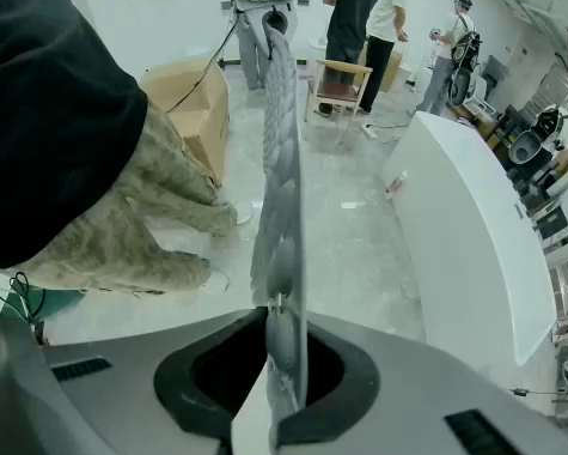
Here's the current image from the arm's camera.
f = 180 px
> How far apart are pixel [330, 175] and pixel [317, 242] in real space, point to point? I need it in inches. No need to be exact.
approximately 23 in
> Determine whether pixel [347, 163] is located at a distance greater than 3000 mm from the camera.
no
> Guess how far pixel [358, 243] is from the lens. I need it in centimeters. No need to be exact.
approximately 114 cm
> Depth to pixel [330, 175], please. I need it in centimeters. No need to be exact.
approximately 137 cm
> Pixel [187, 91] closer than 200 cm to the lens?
yes
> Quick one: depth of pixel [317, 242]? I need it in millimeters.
approximately 1131 mm
